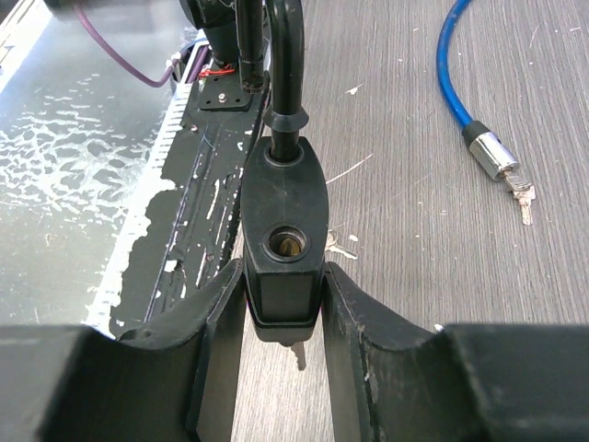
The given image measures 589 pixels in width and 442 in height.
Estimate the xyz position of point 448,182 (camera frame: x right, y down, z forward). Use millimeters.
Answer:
(151, -40, 341)

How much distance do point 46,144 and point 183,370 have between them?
0.56m

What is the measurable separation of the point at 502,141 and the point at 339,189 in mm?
165

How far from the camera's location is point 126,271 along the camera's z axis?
0.37 m

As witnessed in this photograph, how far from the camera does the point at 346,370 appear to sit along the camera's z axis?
8.6 centimetres

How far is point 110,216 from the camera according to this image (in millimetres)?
410

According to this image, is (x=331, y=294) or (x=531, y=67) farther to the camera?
(x=531, y=67)

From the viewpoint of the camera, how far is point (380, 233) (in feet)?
1.09

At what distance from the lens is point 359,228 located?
0.34 m

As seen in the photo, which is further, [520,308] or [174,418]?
[520,308]

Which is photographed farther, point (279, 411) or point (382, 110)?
point (382, 110)

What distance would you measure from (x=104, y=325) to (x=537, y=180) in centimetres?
42.7

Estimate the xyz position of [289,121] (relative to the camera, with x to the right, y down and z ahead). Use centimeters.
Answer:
(0.0, -3.0, 10.4)

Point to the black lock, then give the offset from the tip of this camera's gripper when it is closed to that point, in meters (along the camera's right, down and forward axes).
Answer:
(285,189), offset (0.001, -0.029, -0.042)

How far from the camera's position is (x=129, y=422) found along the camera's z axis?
48mm

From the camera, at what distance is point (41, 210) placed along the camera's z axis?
0.44m

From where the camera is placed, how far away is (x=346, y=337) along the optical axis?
8.5cm

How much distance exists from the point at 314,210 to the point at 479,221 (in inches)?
10.51
